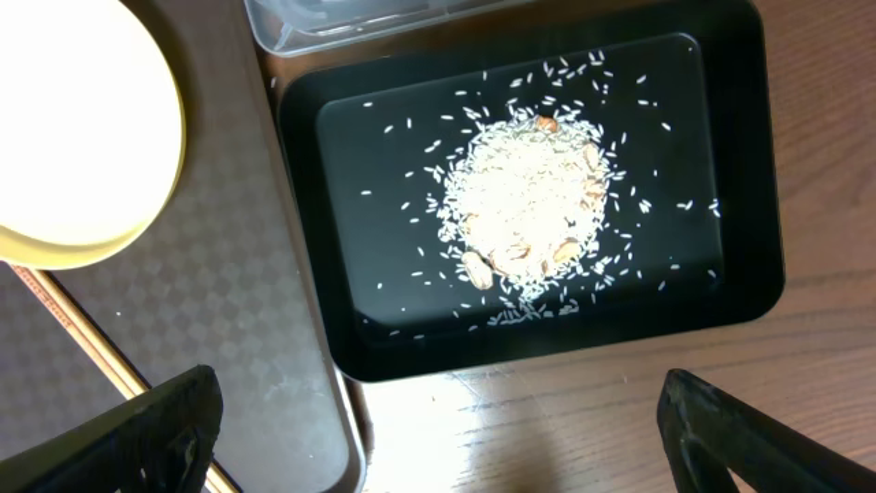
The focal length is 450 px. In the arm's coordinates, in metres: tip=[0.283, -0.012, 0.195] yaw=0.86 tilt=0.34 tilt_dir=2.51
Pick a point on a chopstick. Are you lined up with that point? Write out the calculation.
Chopstick: at (129, 384)
Where the gripper would land: (443, 268)
Gap right in the image ≈ -0.224 m
Gap up in the image ≈ -0.087 m
Image right, in the arm's axes = (cos(yaw), sin(yaw)) = (cos(0.86), sin(0.86)) = (0.652, 0.758)
Image up, in the arm's axes = (-sin(yaw), cos(yaw)) = (-0.758, 0.652)
Move = gap right · image right + gap up · image up = -0.224 · (0.652, 0.758) + (-0.087) · (-0.758, 0.652) = (-0.080, -0.227) m
New position = tip + move = (0.283, -0.012) + (-0.080, -0.227) = (0.203, -0.239) m
Distance to move = √((-0.080)² + (-0.227)²) = 0.241 m
Lined up (within 0.02 m)? 0.241 ≥ 0.02, so no
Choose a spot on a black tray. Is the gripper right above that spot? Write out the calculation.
Black tray: at (689, 41)
Where the gripper would land: (443, 268)
Gap right in the image ≈ 0.151 m
Gap up in the image ≈ 0.145 m
Image right, in the arm's axes = (cos(yaw), sin(yaw)) = (cos(0.86), sin(0.86)) = (0.652, 0.758)
Image up, in the arm's axes = (-sin(yaw), cos(yaw)) = (-0.758, 0.652)
Move = gap right · image right + gap up · image up = 0.151 · (0.652, 0.758) + 0.145 · (-0.758, 0.652) = (-0.011, 0.209) m
New position = tip + move = (0.283, -0.012) + (-0.011, 0.209) = (0.272, 0.197) m
Distance to move = √((-0.011)² + 0.209²) = 0.209 m
Lined up (within 0.02 m)? 0.209 ≥ 0.02, so no
